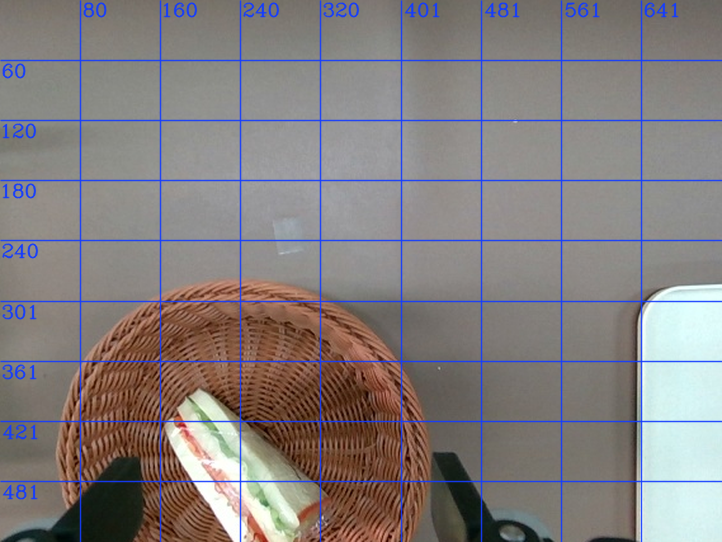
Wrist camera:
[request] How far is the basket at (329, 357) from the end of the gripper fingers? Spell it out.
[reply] Twenty-seven centimetres
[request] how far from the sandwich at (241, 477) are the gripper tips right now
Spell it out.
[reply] Twenty-one centimetres
